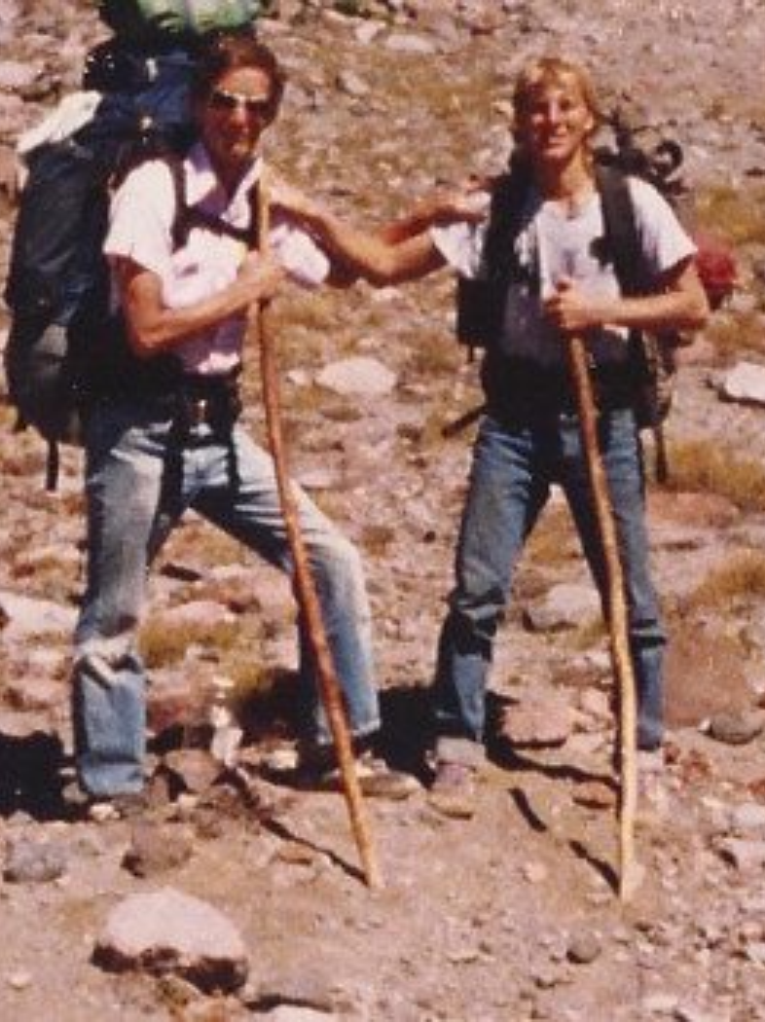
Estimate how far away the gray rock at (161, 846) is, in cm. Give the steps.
Edge pixels: (124, 850), (193, 850)
True span ≈ 26.7 cm
Span in the image = 193 − 124 = 69 px
Focal length ≈ 1980 px
Depth = focal length × true span / span in the image = 1980 × 26.7 / 69 = 766.2 cm
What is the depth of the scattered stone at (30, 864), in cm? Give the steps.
Edge pixels: (2, 861), (68, 861)
True span ≈ 25.8 cm
Span in the image = 68 − 2 = 66 px
Depth = focal length × true span / span in the image = 1980 × 25.8 / 66 = 774.0 cm
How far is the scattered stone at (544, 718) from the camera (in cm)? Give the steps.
Edge pixels: (500, 723), (579, 723)
True span ≈ 35.3 cm
Span in the image = 579 − 500 = 79 px
Depth = focal length × true span / span in the image = 1980 × 35.3 / 79 = 884.7 cm
